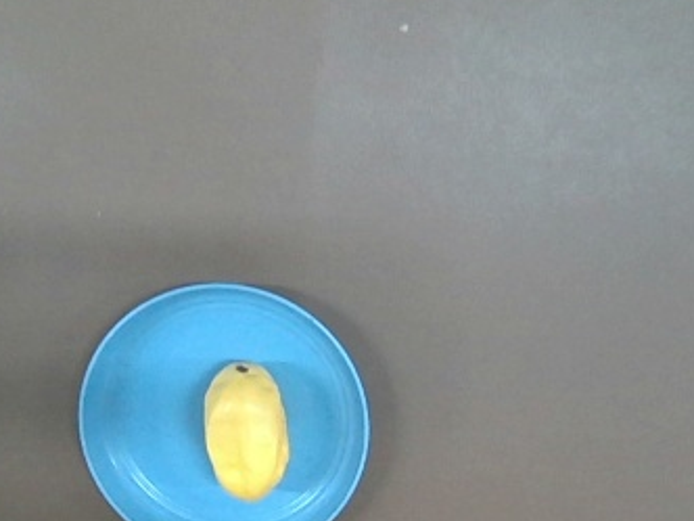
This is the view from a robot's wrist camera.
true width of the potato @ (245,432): 50 millimetres
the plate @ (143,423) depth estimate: 562 millimetres
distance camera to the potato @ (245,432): 498 millimetres
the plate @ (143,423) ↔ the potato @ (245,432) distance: 102 millimetres
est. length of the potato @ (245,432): 87 millimetres
